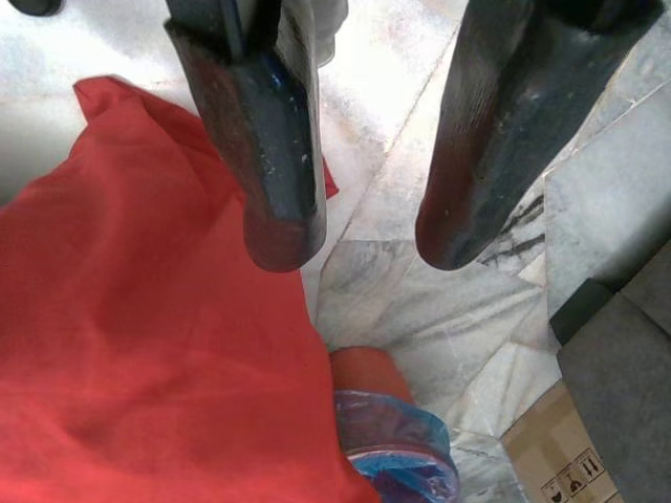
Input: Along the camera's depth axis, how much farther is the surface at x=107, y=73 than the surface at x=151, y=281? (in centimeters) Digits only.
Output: 25
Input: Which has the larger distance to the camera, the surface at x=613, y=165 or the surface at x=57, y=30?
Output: surface at x=613, y=165
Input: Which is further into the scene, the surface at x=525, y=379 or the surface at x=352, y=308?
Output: surface at x=525, y=379
